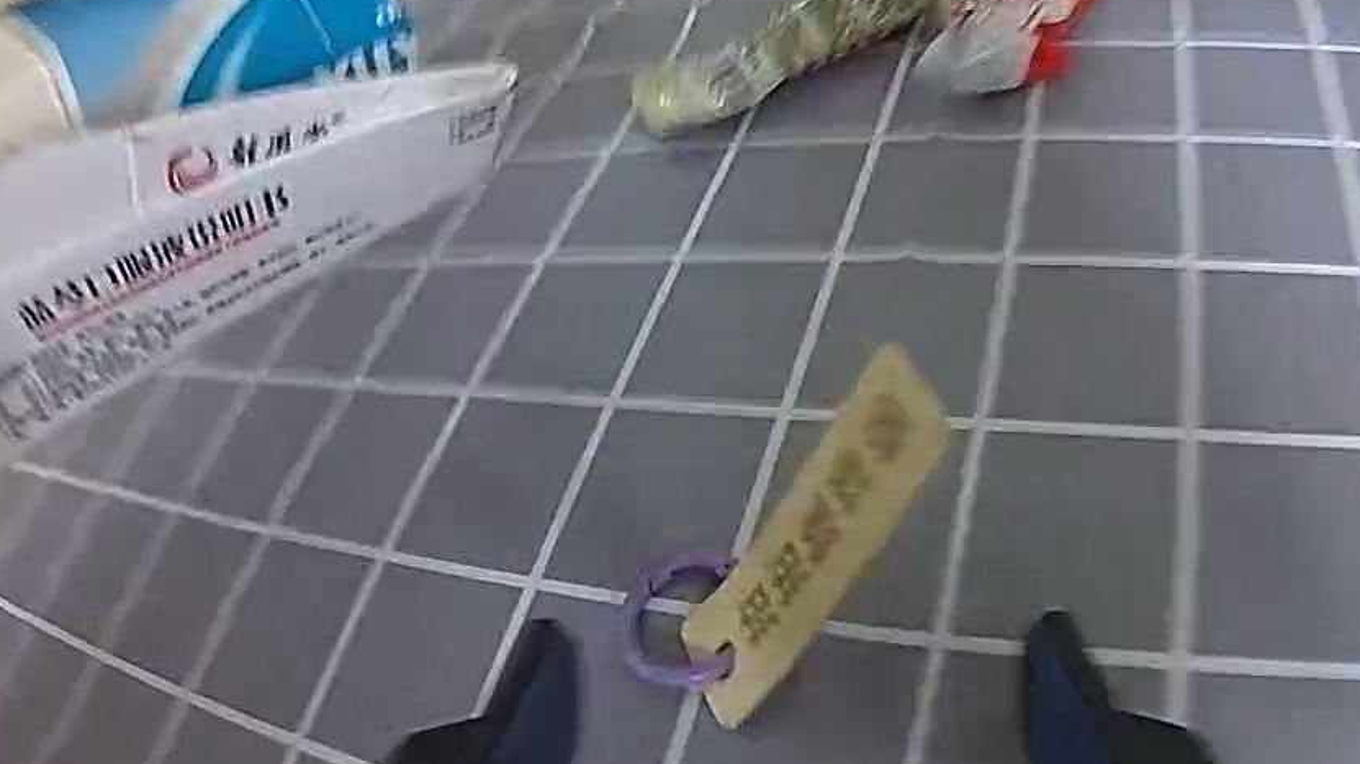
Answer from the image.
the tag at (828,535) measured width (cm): 1.5
